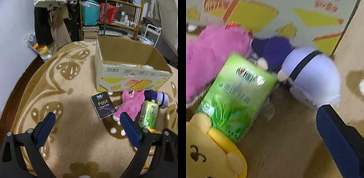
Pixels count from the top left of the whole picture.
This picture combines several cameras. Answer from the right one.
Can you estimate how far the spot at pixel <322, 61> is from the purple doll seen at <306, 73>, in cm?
2.0 centimeters
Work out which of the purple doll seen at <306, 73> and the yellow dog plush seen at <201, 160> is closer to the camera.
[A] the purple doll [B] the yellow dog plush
[B]
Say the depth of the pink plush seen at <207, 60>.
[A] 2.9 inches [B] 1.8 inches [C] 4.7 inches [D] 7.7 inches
[D]
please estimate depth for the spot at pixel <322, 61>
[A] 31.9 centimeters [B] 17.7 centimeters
[B]
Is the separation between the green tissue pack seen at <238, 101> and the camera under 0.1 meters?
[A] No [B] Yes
[A]
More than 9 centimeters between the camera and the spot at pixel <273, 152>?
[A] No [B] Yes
[B]
